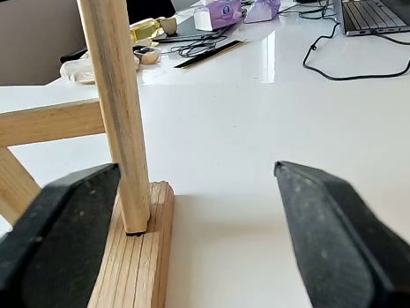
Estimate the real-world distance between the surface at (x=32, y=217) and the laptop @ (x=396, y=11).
about 869 millimeters
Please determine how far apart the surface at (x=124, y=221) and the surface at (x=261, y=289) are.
about 115 millimeters
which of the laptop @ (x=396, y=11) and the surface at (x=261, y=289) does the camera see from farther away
the laptop @ (x=396, y=11)
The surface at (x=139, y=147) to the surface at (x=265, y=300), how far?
about 139 millimeters
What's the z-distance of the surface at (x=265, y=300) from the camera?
about 189 millimeters
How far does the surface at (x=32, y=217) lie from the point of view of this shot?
about 63 millimeters
